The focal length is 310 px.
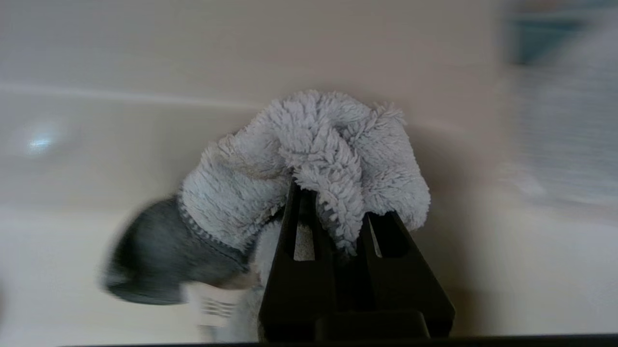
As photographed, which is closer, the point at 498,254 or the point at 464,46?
the point at 464,46

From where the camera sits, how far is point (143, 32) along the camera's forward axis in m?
0.109

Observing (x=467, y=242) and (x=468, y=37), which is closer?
(x=468, y=37)

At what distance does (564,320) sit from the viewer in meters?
0.151

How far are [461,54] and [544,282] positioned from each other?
122mm

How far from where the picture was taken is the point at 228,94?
0.107 metres

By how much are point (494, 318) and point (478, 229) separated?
0.044 m

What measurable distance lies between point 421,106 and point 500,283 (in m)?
0.103

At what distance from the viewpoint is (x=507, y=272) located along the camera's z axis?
15.4cm

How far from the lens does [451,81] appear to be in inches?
4.57

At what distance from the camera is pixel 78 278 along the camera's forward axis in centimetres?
19.0

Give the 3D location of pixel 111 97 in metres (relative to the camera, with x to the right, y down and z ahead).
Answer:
(-0.067, -0.026, 0.104)

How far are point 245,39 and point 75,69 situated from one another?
0.058 m

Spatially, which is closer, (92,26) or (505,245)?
(92,26)

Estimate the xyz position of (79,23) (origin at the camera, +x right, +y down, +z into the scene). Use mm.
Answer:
(-81, -52, 108)

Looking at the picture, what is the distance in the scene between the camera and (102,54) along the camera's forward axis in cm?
10.6

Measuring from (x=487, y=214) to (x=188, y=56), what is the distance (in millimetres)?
157

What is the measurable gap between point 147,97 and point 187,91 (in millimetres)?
14

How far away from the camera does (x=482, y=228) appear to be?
159 mm

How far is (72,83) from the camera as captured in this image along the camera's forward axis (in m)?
0.104

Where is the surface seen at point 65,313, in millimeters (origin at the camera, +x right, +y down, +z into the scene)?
(-151, 86, 190)
